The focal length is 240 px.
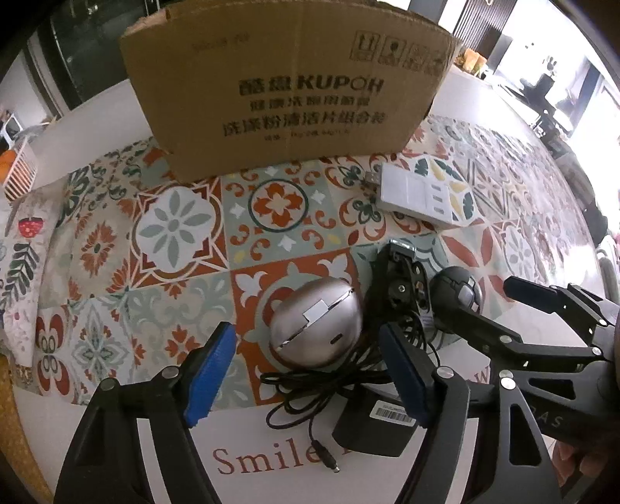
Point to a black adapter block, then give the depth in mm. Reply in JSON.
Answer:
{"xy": [372, 427], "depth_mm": 114}

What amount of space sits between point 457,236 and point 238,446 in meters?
0.27

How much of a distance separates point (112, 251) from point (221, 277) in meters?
0.12

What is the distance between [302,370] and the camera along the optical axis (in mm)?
147

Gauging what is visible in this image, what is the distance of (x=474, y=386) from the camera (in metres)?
0.06

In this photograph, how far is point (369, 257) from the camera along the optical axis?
0.19 meters

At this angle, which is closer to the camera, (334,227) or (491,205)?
(334,227)

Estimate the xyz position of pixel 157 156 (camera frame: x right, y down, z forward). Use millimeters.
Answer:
(-165, -118, 205)

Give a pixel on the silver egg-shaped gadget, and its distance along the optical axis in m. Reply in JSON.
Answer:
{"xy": [316, 322], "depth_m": 0.136}

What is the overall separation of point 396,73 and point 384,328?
0.17 meters

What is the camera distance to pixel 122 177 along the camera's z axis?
0.632 ft

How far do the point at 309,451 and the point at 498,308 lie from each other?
0.22 m

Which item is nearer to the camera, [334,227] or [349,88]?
[349,88]

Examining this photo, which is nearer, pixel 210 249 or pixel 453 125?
pixel 210 249

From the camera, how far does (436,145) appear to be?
0.25 m

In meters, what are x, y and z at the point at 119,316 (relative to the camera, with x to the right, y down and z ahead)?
(-0.156, 0.044, 0.149)

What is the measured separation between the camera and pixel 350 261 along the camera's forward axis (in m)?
0.18

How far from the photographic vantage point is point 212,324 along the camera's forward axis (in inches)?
6.19

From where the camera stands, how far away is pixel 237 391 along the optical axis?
0.471 feet

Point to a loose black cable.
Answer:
(310,382)
